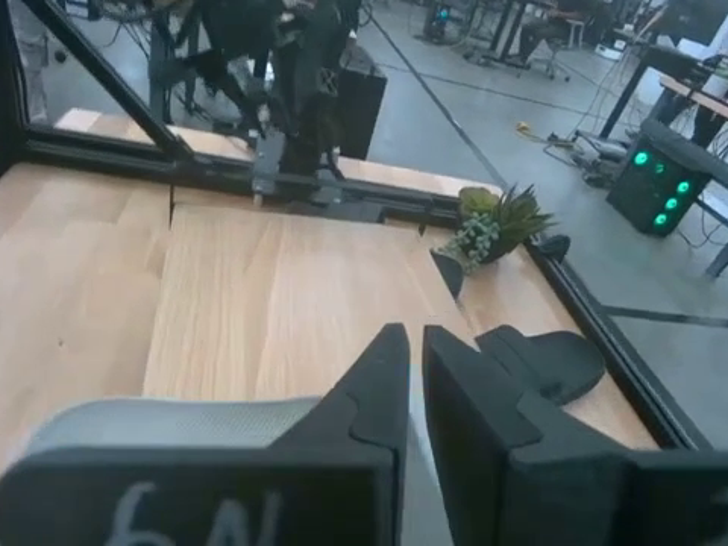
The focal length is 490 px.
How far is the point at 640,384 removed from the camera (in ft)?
1.779

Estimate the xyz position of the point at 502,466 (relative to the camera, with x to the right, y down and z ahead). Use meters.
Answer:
(0.018, 0.024, 0.062)

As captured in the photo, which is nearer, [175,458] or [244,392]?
[175,458]

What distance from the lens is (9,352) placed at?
395 millimetres

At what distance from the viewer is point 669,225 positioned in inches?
128.72

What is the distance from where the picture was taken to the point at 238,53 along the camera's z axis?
0.444 m

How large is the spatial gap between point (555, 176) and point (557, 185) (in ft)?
0.674

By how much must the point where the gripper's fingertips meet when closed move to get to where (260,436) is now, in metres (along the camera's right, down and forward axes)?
(-0.053, 0.048, 0.089)

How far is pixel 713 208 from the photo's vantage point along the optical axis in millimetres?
3277

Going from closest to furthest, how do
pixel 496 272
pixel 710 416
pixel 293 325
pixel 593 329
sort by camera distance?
pixel 293 325, pixel 593 329, pixel 496 272, pixel 710 416

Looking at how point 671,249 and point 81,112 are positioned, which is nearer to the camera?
point 81,112

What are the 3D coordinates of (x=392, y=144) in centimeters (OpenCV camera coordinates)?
(18.5, -84.5, 323.6)

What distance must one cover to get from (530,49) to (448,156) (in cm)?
252.5

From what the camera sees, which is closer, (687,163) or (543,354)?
(543,354)

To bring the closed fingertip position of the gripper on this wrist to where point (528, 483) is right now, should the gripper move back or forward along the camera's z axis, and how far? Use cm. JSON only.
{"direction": "back", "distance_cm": 5.4}

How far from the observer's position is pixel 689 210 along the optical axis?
3223 millimetres

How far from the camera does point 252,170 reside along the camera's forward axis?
70.0 cm

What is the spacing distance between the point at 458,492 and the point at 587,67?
5.564 meters

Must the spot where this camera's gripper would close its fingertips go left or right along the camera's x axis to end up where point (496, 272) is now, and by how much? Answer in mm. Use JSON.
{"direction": "right", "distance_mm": 179}

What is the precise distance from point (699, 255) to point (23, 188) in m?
3.804

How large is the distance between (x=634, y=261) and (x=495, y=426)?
10.885ft

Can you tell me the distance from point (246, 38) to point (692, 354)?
2580 mm

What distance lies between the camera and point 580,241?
117.48 inches

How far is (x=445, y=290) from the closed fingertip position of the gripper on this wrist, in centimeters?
25.9

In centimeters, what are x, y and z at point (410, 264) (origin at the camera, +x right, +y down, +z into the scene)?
(3.5, -0.7, 37.7)

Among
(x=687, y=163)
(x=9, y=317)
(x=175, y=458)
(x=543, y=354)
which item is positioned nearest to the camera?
(x=175, y=458)

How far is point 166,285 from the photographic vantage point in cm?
29.4
